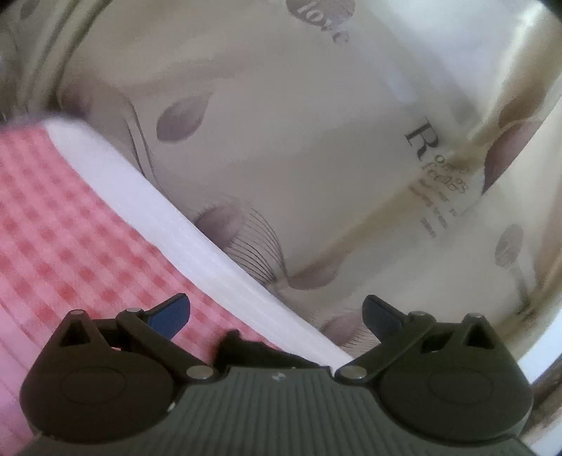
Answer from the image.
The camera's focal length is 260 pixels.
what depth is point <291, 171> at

30.1 centimetres

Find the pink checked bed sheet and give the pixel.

<70, 245>

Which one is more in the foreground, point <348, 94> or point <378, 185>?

point <348, 94>

